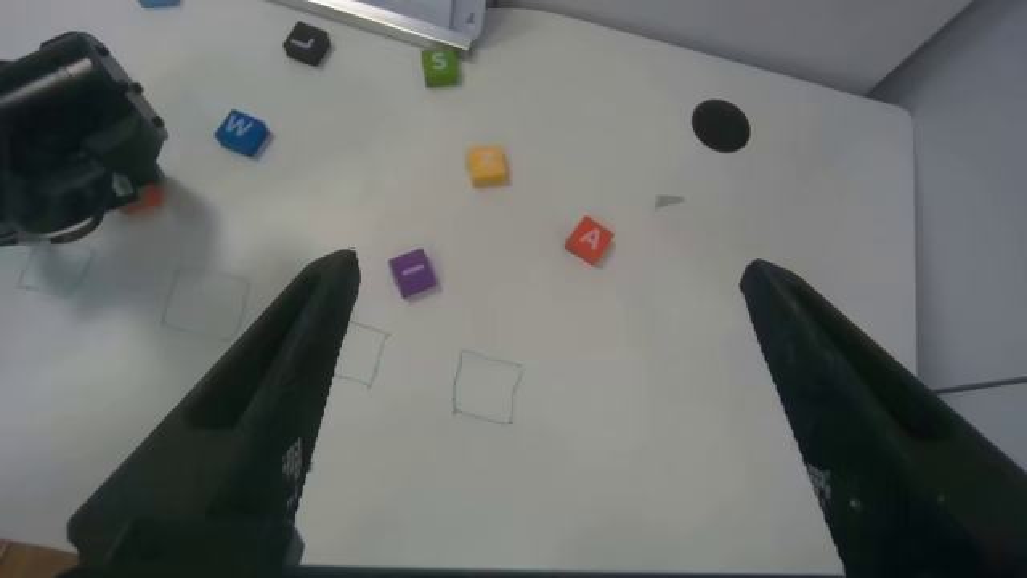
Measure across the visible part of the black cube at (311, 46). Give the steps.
Actual span ≈ 3.5 cm
Edges: (289, 35), (326, 53)
Span in the image = √((326 - 289)² + (53 - 35)²) = 41 px
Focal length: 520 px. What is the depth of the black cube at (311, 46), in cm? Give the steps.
Depth = focal length × actual span / span in the image = 520 × 3.5 / 41 = 44.4 cm
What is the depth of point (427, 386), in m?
0.404
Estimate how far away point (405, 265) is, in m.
0.413
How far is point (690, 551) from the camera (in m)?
0.389
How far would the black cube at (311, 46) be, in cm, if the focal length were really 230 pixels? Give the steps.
Depth = focal length × actual span / span in the image = 230 × 3.5 / 41 = 19.6 cm
